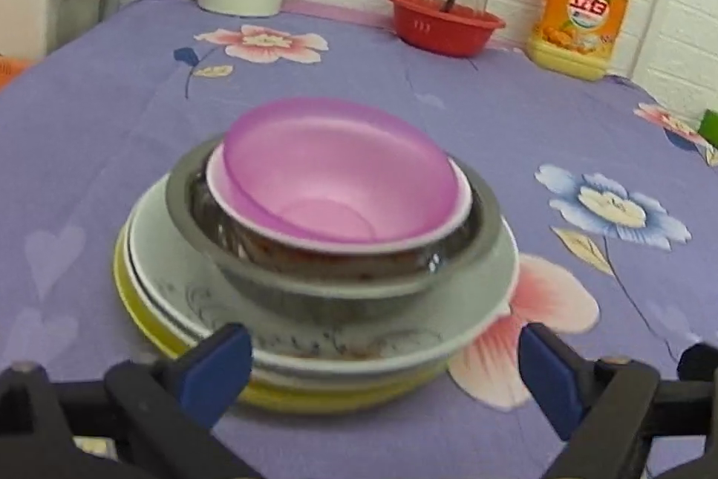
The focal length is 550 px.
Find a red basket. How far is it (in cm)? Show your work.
Position in the image: (459, 31)
Endpoints: (394, 13), (488, 40)
Size in the image = sqrt((488 - 394)^2 + (40 - 13)^2) = 98 px
Real size ≈ 14.2 cm
Distance = focal length * real size / size in the image = 550 * 14.2 / 98 = 79.7 cm
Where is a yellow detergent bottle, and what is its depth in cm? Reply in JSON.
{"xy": [578, 27], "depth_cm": 84.4}
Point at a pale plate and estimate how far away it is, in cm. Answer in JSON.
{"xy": [442, 319], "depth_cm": 21.0}
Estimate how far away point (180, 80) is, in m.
0.47
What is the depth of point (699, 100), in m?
1.07
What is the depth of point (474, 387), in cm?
23.8
